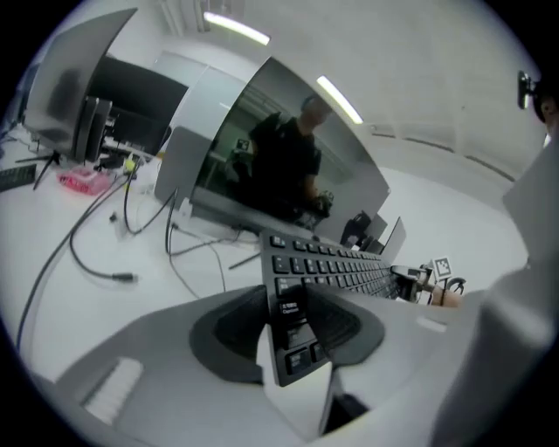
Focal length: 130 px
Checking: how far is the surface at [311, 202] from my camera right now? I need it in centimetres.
37 centimetres
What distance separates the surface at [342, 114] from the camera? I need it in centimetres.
248 centimetres
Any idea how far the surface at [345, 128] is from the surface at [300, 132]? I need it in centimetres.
14 centimetres
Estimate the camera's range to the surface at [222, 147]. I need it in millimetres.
236 millimetres
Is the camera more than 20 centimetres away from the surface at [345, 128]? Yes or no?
yes
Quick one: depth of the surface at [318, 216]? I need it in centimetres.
40 centimetres
